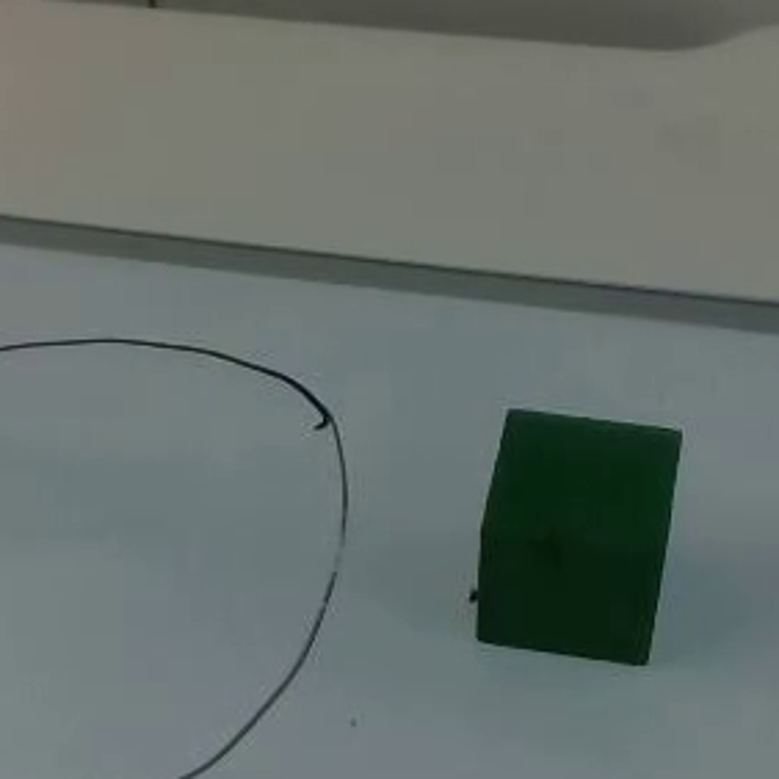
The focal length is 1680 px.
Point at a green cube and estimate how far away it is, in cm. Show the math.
Location: (575, 531)
Edges: (557, 653), (590, 421)
Size in pixels = sqrt((590 - 557)^2 + (653 - 421)^2) = 234 px
True size ≈ 6.6 cm
Depth = focal length * true size / size in pixels = 1680 * 6.6 / 234 = 47.4 cm
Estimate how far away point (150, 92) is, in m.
0.692
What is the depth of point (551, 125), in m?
0.660
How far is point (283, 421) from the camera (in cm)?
55.2
